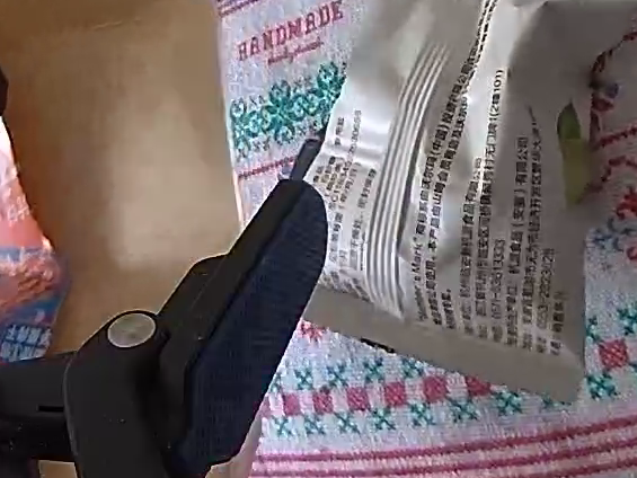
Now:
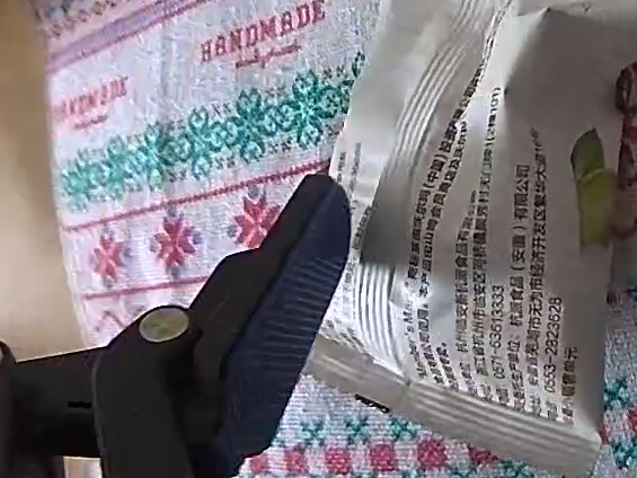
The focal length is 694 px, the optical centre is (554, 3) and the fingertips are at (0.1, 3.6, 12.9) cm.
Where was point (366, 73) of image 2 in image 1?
[361, 48]
